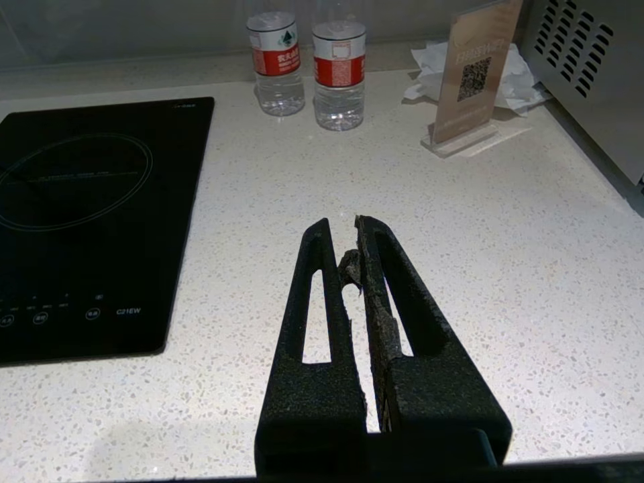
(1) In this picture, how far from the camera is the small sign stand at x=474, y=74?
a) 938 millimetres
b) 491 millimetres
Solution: b
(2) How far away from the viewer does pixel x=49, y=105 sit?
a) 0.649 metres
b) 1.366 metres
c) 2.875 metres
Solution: a
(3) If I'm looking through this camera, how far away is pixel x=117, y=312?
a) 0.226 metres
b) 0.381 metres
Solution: b
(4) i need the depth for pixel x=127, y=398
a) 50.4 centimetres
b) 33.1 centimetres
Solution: b
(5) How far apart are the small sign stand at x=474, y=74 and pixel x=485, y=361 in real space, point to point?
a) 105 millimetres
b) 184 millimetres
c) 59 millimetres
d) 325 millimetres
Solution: d
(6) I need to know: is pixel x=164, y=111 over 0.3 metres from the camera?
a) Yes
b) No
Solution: a
